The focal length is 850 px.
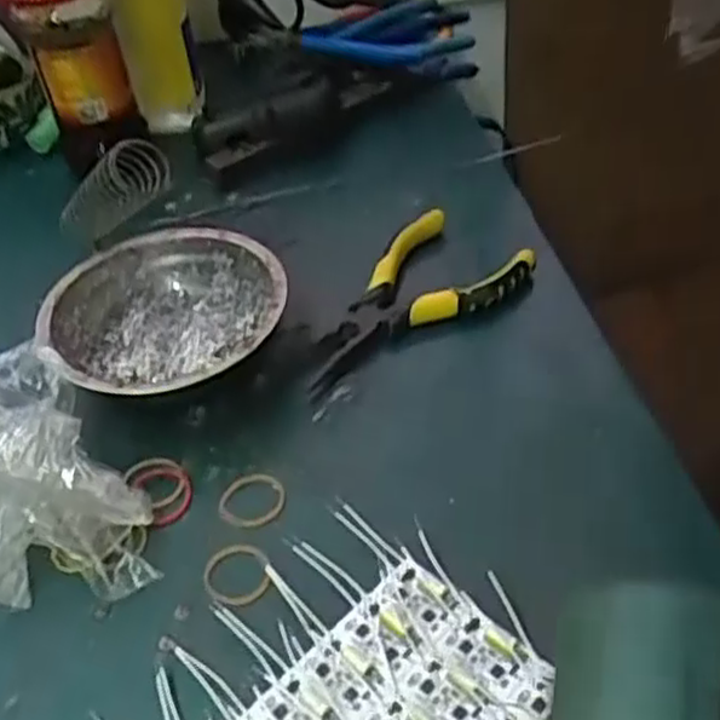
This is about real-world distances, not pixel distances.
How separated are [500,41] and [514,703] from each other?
50.7cm

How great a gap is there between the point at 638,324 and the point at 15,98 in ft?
2.194

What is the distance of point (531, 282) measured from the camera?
1.567 feet

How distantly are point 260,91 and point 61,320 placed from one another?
12.10 inches

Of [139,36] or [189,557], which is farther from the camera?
[139,36]

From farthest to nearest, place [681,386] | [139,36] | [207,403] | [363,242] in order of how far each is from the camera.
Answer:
[681,386], [139,36], [363,242], [207,403]

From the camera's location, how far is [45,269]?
2.574 feet

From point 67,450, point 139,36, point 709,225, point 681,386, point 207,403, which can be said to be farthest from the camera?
point 681,386

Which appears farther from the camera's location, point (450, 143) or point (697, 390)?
point (697, 390)

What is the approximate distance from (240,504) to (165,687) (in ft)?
0.305

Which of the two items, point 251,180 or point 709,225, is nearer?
point 251,180

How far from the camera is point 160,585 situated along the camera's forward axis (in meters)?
0.364

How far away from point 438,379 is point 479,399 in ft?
0.076

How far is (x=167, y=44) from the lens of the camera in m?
0.586

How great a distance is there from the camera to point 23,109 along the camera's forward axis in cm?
60.6

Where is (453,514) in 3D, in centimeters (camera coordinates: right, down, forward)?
(4.1, 6.8, 36.9)

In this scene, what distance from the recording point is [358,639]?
1.108 ft

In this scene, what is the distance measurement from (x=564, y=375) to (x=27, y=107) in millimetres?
428

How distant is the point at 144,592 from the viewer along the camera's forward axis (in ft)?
1.190

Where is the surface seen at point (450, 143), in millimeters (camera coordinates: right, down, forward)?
(60, -144, 567)

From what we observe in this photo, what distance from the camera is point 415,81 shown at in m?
0.562

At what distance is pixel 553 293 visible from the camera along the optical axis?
47.6 centimetres

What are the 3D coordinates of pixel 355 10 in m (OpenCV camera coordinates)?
(-0.003, -0.241, 0.590)
